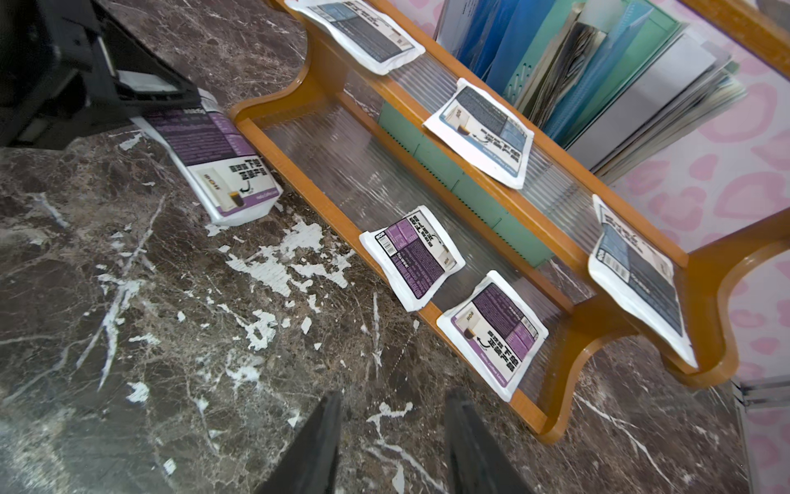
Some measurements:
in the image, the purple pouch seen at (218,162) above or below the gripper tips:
above
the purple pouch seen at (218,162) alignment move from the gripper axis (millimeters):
left 140 / up 47
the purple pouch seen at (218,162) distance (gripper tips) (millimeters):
218
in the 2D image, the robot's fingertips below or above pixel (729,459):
above
